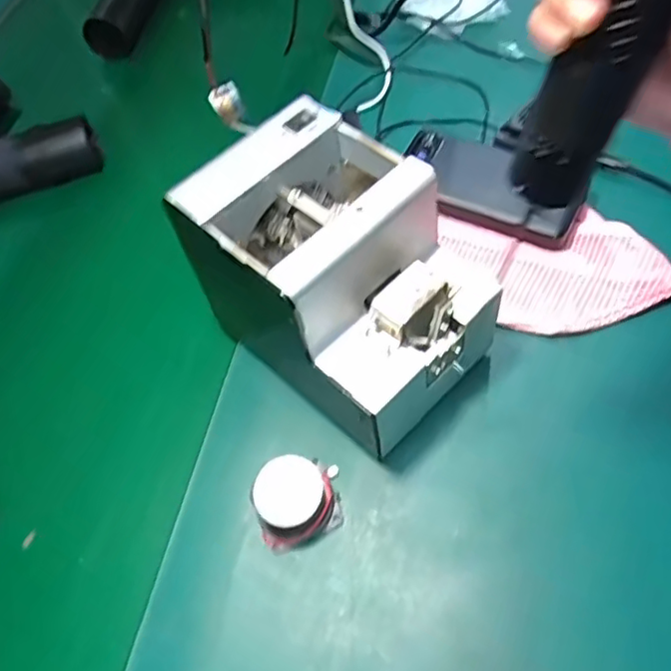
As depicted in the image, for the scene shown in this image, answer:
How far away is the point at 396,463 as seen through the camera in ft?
1.414

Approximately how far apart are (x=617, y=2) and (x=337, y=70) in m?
0.516

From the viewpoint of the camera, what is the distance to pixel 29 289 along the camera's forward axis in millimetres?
716

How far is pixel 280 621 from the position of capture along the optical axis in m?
0.393

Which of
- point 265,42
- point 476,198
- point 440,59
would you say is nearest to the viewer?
point 476,198

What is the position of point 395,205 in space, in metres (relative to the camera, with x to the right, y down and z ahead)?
(0.036, -0.077, 0.374)

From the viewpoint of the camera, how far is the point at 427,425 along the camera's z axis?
1.448ft

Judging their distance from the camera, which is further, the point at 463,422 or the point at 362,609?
the point at 463,422

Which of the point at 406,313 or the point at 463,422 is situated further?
the point at 463,422

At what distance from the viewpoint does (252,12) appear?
0.916 metres

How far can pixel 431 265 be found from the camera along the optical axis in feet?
1.416

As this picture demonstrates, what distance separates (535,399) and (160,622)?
29.1 centimetres

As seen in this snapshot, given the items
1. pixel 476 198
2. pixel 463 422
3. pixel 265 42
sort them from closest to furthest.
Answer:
pixel 463 422, pixel 476 198, pixel 265 42

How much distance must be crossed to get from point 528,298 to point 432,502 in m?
0.203

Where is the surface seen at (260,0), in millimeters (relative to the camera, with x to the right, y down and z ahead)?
(-109, -485, 914)

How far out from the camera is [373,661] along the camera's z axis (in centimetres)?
37.3

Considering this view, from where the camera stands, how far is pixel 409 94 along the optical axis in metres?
0.644

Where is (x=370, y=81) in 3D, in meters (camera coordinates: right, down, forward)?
(0.037, -0.263, 0.654)

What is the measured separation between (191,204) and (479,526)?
275 millimetres

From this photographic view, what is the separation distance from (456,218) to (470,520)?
0.251 m

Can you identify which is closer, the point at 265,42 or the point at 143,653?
the point at 143,653

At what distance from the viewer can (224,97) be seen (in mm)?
450
